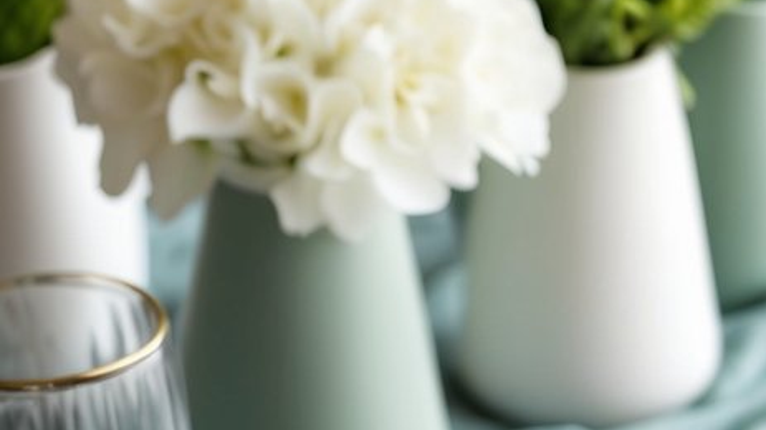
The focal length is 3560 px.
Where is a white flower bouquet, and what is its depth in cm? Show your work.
Position in the image: (305, 50)
Edge pixels: (58, 22), (561, 78)
Size in the image = sqrt((561 - 58)^2 + (78 - 22)^2) = 506 px
Actual size ≈ 18.3 cm
Distance from the camera = focal length * actual size / size in the image = 3560 * 18.3 / 506 = 128.8 cm
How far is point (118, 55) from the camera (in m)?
1.295
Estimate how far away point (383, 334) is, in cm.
135.1
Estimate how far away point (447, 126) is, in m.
1.288
